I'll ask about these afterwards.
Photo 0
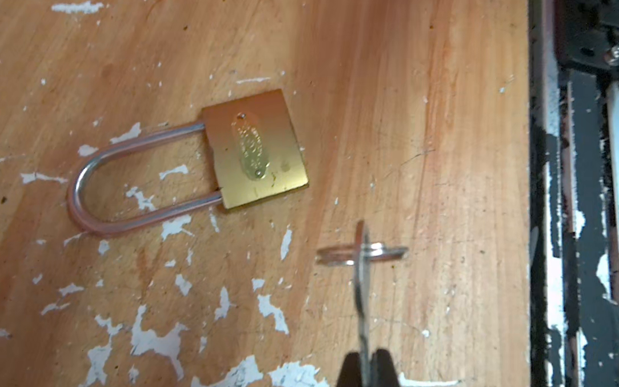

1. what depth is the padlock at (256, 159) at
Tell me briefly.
Close to 21.0 centimeters.
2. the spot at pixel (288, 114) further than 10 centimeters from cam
Yes.
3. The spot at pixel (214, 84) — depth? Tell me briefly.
Maybe 24.0 centimeters.
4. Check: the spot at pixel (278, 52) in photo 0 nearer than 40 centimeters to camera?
Yes.
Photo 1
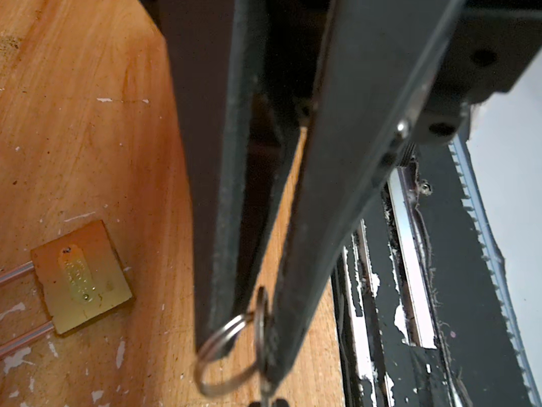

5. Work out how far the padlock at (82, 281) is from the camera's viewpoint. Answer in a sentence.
The padlock at (82, 281) sits about 20.4 centimeters away.
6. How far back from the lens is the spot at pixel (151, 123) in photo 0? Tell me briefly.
About 23.3 centimeters.
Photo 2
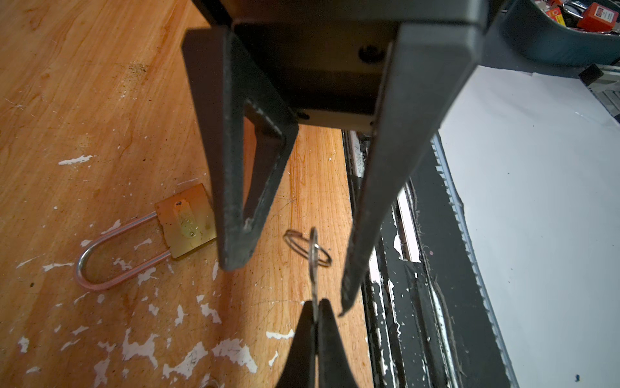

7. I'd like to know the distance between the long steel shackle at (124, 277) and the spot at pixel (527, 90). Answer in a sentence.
They're about 63.3 centimeters apart.
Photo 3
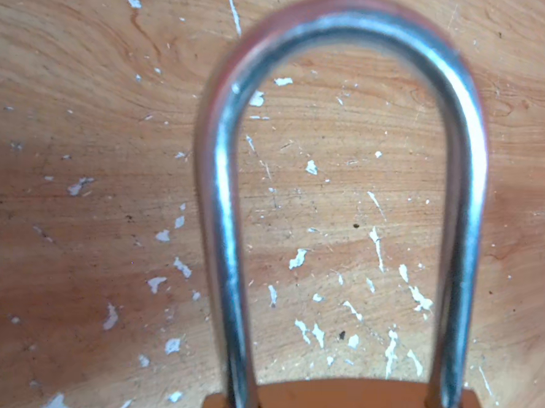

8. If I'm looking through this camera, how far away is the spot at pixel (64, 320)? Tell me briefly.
15.0 centimeters or so.
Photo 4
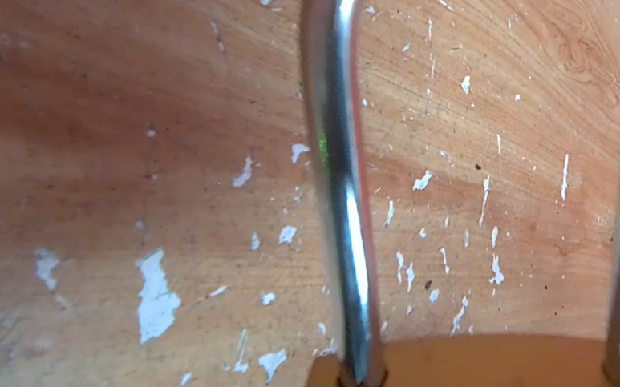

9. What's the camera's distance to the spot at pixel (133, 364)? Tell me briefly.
Around 15.0 centimeters.
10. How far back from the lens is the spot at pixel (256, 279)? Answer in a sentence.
The spot at pixel (256, 279) sits about 16.8 centimeters away.
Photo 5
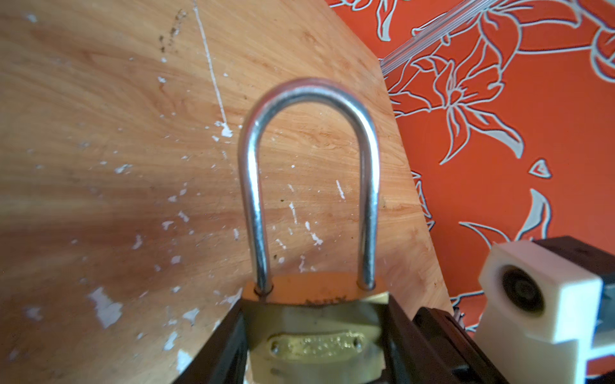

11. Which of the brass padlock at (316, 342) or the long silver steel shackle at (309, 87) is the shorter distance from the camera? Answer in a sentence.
It's the long silver steel shackle.
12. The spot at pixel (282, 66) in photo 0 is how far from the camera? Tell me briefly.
Approximately 24.3 centimeters.
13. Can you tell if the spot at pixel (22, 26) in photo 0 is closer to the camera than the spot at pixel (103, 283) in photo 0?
No.
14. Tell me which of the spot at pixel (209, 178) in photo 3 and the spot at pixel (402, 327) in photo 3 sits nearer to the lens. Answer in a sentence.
The spot at pixel (209, 178) in photo 3 is closer to the camera.
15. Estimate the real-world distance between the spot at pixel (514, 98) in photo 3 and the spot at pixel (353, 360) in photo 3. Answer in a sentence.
I'd say 27.1 centimeters.
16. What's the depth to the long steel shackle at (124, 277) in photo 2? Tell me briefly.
Estimated at 18.6 centimeters.
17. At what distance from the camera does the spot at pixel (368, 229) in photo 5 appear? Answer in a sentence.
I'd say 7.6 centimeters.
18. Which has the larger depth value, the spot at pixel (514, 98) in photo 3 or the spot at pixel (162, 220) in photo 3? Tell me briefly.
the spot at pixel (514, 98) in photo 3
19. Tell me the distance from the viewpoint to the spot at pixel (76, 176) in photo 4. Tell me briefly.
Roughly 13.1 centimeters.
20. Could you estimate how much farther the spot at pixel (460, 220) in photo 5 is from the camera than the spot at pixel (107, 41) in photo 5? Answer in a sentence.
The spot at pixel (460, 220) in photo 5 is farther by 45.1 centimeters.
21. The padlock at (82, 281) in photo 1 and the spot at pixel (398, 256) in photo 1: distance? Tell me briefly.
22.3 centimeters or so.
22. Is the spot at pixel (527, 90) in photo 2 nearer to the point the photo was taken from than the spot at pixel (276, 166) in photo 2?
No.
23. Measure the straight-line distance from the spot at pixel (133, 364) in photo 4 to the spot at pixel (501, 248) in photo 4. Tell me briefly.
Straight line: 18.1 centimeters.
